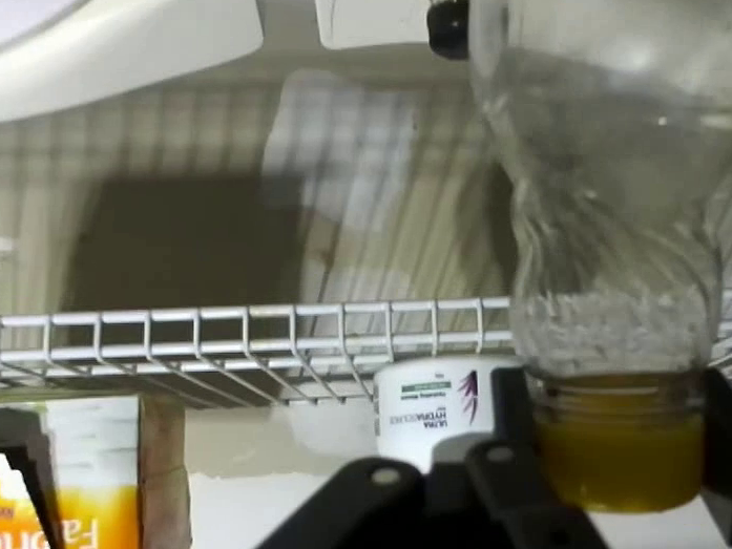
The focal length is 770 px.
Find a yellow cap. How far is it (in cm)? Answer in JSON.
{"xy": [622, 450], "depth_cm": 15.0}
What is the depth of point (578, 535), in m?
0.10
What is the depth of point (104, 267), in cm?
70.9
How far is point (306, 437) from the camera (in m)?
0.73
